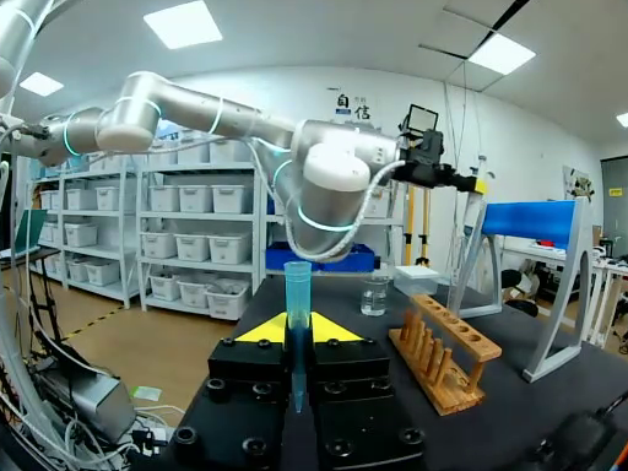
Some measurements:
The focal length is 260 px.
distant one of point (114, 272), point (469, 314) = Point (114, 272).
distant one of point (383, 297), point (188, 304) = Point (188, 304).
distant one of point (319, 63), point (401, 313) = Point (319, 63).
